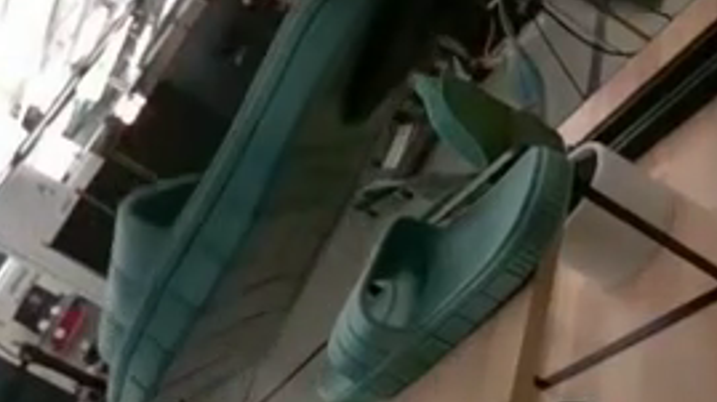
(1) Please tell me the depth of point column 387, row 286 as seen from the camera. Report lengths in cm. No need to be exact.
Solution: 60 cm
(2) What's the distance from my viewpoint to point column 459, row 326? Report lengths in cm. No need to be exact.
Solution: 52 cm
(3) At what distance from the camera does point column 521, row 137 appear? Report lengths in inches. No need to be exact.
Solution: 24 in
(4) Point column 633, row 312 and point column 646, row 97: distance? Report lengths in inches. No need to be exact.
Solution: 9 in
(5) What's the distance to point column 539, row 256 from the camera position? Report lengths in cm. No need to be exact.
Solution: 51 cm
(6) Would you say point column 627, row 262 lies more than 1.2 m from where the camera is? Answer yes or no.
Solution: No
